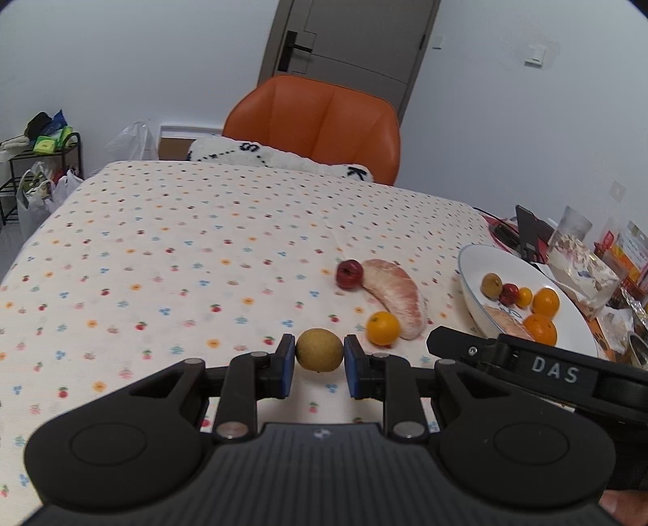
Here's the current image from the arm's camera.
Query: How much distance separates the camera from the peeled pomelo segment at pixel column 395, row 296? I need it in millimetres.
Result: Approximately 249 millimetres
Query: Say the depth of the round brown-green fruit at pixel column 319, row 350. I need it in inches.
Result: Approximately 5.7 inches
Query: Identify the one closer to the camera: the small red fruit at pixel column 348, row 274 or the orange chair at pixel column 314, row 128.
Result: The small red fruit
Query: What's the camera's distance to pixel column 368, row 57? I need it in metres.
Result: Approximately 1.365 metres
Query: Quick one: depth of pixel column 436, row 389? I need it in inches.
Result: Approximately 3.6 inches
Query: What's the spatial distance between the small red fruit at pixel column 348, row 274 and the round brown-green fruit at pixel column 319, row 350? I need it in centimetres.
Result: Approximately 12.0 centimetres
